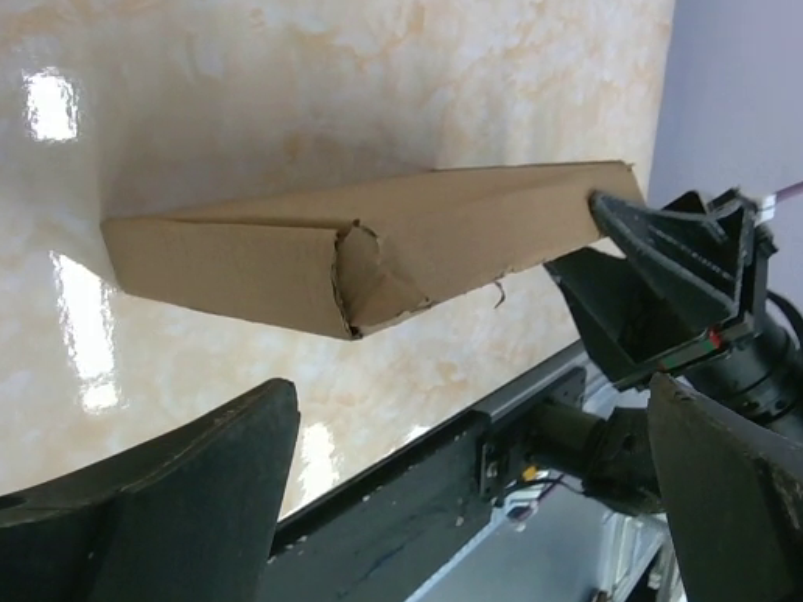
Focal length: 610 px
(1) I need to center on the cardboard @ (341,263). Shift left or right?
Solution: Left.
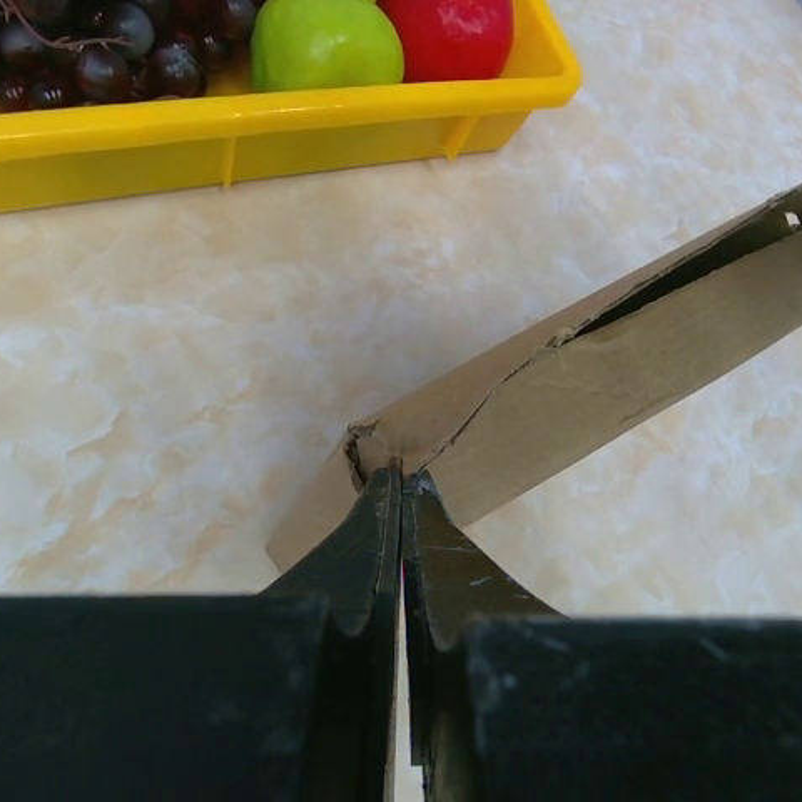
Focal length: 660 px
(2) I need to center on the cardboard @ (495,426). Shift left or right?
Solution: Right.
